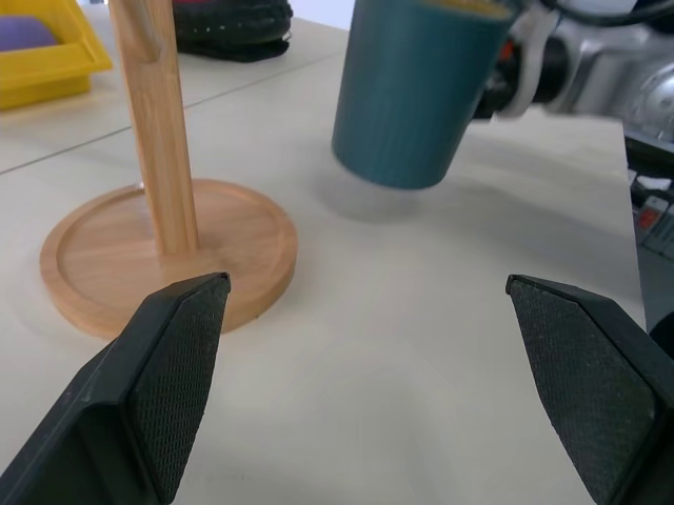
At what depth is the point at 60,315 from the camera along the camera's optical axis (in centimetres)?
18.8

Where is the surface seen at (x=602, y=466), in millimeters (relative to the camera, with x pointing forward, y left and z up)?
(66, -43, -35)

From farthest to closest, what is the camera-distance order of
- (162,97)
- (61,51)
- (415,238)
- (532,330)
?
(61,51) > (415,238) > (162,97) > (532,330)

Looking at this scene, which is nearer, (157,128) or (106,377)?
(106,377)

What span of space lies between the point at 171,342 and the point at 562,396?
2.87 inches

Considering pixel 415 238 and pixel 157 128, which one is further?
pixel 415 238

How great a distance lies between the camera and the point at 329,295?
220mm

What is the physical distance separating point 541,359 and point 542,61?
247 mm

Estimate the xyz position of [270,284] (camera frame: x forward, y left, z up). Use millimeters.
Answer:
(206, 33, -15)

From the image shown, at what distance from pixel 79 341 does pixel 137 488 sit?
14.3cm

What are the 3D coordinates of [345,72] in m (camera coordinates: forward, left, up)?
(0.227, -0.005, 0.100)

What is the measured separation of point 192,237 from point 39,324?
0.252 ft

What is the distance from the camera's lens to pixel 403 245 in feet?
0.854

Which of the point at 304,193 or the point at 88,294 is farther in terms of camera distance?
the point at 304,193

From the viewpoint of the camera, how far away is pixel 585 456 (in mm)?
72

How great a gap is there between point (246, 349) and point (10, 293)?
4.65 inches

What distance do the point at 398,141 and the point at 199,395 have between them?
0.177 m

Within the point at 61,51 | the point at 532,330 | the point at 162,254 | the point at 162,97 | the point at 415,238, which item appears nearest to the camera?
the point at 532,330

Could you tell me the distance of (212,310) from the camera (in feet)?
0.302

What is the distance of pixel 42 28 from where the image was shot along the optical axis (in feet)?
1.214

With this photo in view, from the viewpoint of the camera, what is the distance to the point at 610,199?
0.352 m

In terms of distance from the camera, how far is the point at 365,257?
0.248m

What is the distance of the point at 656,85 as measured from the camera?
0.866ft
